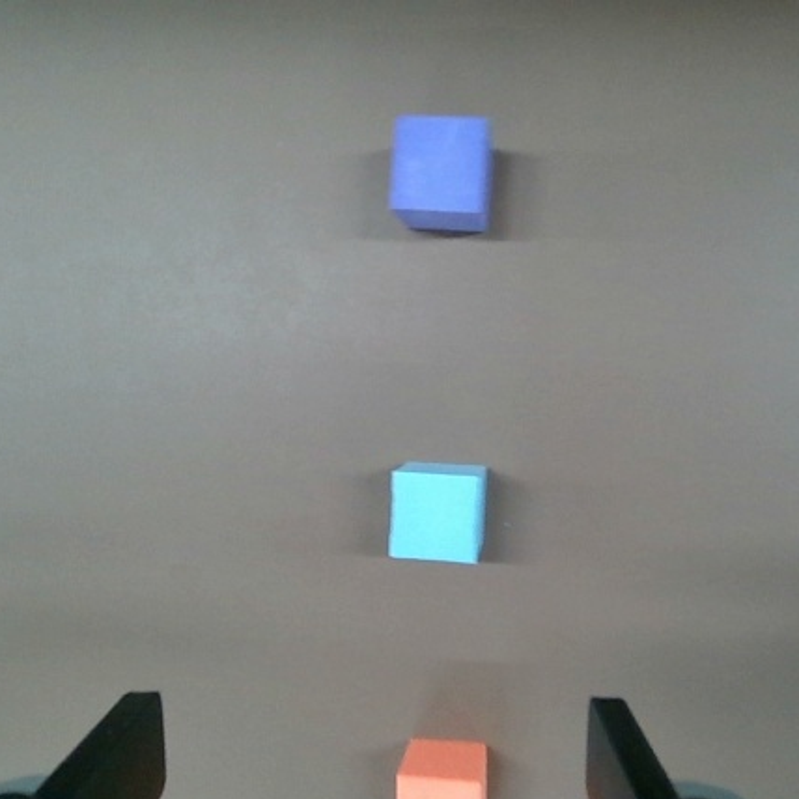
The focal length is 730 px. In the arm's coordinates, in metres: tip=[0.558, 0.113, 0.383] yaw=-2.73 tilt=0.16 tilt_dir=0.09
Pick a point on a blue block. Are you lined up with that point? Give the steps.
Blue block: at (439, 185)
Spot straight below the gripper: (481, 507)
Error right in the picture ≈ -0.026 m
Error up in the picture ≈ 0.211 m
Picture right, in the arm's axes = (cos(yaw), sin(yaw)) = (cos(-2.73), sin(-2.73)) = (-0.916, -0.400)
Picture up, in the arm's axes = (-sin(yaw), cos(yaw)) = (0.400, -0.916)
Move = error right · picture right + error up · picture up = -0.026 · (-0.916, -0.400) + 0.211 · (0.400, -0.916) = (0.108, -0.183) m
Goal = tip + move = (0.558, 0.113) + (0.108, -0.183) = (0.666, -0.070) m
Distance to move = √(0.108² + (-0.183)²) = 0.212 m
Lined up (within 0.02 m)? 0.212 ≥ 0.02, so no
